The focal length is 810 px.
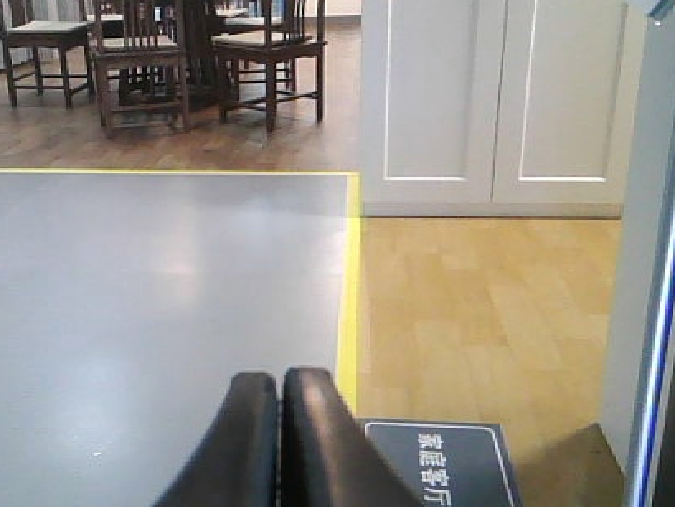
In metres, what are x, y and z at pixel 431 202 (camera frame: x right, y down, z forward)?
(0.341, -0.185, 3.008)

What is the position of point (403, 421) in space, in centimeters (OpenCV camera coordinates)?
(14.2, 36.7, 180.6)

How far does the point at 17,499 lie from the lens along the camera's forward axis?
1.564 m

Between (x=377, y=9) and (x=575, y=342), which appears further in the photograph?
(x=377, y=9)

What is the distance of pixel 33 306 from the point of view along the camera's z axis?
233.0cm

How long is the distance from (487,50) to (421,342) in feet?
4.071

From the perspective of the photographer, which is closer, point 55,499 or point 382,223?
point 55,499

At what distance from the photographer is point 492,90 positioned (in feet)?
9.556

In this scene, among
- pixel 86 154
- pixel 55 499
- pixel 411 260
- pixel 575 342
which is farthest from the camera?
pixel 86 154

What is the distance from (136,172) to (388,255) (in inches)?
55.44

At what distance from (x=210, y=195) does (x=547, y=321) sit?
4.941 ft

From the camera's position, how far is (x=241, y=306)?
7.591 ft

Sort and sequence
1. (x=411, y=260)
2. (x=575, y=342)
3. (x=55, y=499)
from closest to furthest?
(x=55, y=499) → (x=575, y=342) → (x=411, y=260)

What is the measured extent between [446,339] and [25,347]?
3.598 feet

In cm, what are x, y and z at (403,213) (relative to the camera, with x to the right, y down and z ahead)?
(24.2, -14.5, 303.4)

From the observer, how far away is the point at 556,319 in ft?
7.330

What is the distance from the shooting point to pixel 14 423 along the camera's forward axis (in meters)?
1.792

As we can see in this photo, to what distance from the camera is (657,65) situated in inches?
57.17

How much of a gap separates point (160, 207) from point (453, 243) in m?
1.128

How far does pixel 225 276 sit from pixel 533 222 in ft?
3.675

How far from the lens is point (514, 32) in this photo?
9.416ft

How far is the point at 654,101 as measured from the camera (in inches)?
57.93

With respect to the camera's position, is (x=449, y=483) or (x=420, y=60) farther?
(x=420, y=60)
